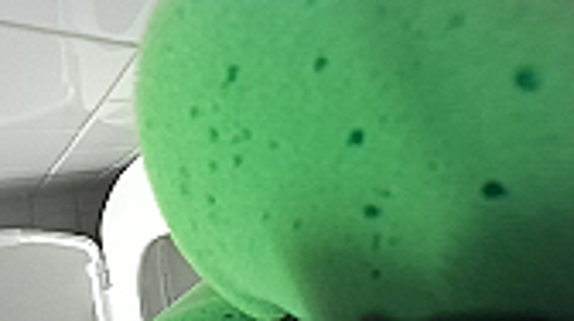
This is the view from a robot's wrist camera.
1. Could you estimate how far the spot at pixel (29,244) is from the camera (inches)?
18.3 inches
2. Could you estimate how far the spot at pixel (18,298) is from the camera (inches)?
17.9 inches
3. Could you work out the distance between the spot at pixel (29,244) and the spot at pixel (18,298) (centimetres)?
8.2 centimetres
